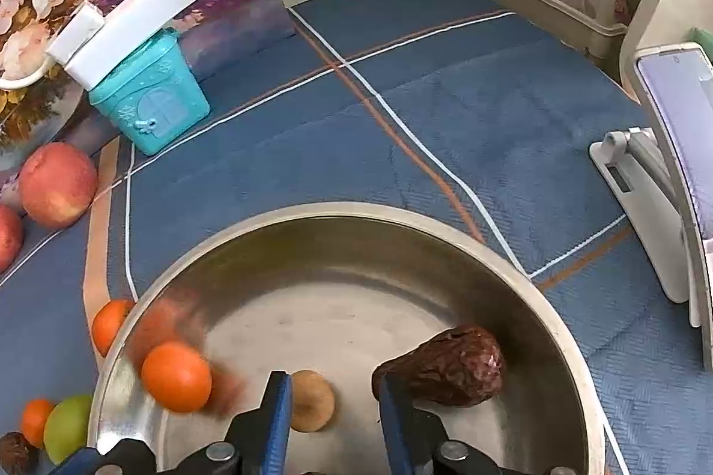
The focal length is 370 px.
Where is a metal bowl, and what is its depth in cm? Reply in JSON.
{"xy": [328, 288], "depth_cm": 18.1}
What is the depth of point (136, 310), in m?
0.172
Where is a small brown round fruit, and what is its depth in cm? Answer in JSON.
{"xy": [312, 413], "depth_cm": 15.7}
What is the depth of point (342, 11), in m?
0.302
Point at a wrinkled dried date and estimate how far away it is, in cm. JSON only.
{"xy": [459, 367], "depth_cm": 12.5}
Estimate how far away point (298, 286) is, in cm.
18.5
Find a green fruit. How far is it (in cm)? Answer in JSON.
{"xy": [65, 432], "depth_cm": 16.0}
